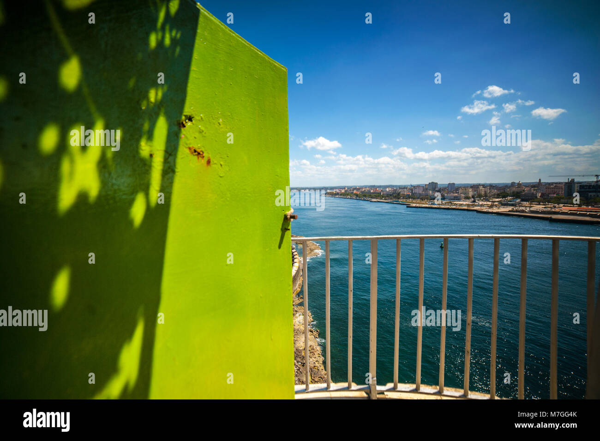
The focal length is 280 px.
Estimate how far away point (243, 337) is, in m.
1.275
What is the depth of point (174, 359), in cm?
107.7
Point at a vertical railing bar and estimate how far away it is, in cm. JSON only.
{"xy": [522, 319], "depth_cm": 169.4}
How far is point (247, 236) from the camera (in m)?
1.275
